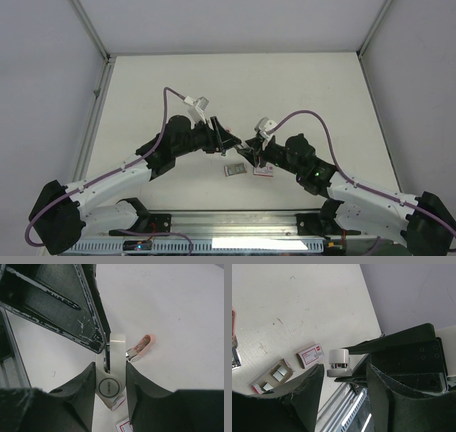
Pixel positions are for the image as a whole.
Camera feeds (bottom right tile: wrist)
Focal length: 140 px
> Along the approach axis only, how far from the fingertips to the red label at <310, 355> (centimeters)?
Looks like 11.4 centimeters.
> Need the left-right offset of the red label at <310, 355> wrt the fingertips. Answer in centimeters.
It comes to 8.0 centimeters left.
